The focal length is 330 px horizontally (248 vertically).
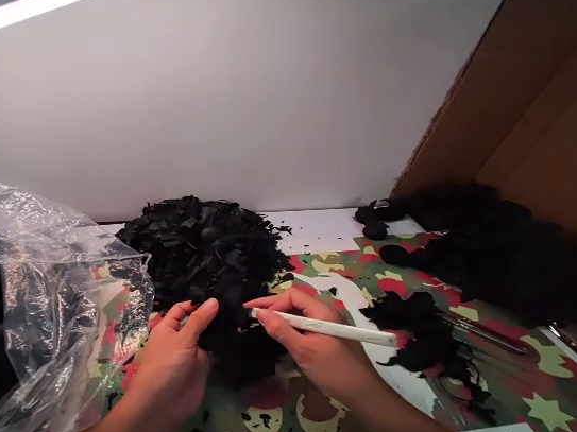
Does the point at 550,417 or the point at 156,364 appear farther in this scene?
the point at 550,417

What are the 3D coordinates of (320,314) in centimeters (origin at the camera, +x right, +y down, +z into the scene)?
(2.5, 11.4, 31.4)

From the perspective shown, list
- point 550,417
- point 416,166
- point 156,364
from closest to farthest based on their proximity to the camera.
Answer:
point 156,364 < point 550,417 < point 416,166

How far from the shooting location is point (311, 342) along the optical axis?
0.299 meters

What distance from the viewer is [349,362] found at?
29.4 centimetres

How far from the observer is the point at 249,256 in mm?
470

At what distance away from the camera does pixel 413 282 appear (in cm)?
52.7

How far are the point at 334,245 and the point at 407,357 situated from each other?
0.717ft

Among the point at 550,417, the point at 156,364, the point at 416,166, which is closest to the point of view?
the point at 156,364

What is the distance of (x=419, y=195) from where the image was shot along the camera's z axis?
25.80 inches

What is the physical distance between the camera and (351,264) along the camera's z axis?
0.539 meters

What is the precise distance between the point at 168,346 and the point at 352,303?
10.10 inches

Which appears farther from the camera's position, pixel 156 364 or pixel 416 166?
pixel 416 166

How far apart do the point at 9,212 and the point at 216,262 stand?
0.858 ft

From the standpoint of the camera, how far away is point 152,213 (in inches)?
19.93

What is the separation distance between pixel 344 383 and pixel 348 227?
0.365 metres

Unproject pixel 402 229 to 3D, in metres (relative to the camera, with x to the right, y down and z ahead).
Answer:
(0.193, 0.027, 0.628)

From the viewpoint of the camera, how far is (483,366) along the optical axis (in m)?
0.429

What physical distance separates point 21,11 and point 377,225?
56.5 cm

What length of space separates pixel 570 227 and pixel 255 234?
1.405 ft

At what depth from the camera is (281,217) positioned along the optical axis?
2.009 feet

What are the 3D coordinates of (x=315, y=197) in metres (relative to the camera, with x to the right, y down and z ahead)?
(0.046, -0.047, 0.627)
